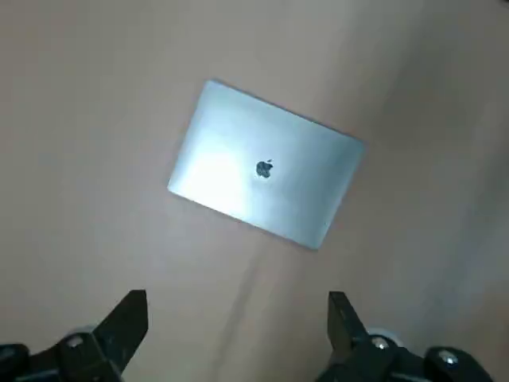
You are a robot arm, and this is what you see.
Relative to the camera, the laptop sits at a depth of 22.0 in.
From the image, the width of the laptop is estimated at 8.4 in.
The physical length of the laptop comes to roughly 12.0 in.
